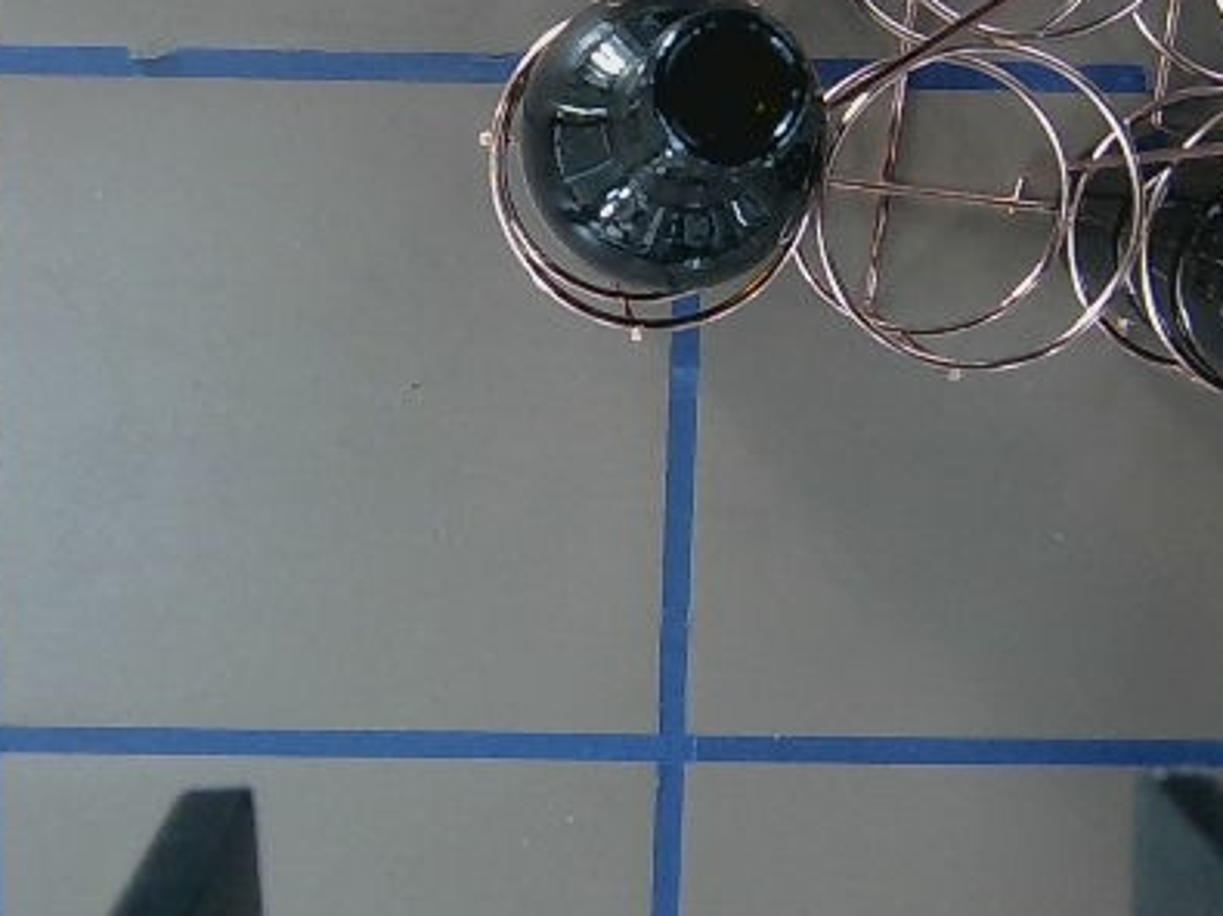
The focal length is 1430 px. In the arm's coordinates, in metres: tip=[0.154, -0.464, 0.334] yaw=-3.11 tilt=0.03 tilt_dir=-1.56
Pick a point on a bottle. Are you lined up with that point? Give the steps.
Bottle: at (673, 119)
Spot straight below the gripper: (617, 392)
Gap right in the image ≈ 0.004 m
Gap up in the image ≈ 0.081 m
Image right, in the arm's axes = (cos(yaw), sin(yaw)) = (cos(-3.11), sin(-3.11)) = (-1.000, -0.032)
Image up, in the arm's axes = (-sin(yaw), cos(yaw)) = (0.032, -1.000)
Move = gap right × image right + gap up × image up = 0.004 × (-1.000, -0.032) + 0.081 × (0.032, -1.000) = (-0.001, -0.081) m
New position = tip + move = (0.154, -0.464) + (-0.001, -0.081) = (0.153, -0.545) m
Distance to move = √((-0.001)² + (-0.081)²) = 0.081 m
Lined up (within 0.02 m)? 0.081 ≥ 0.02, so no
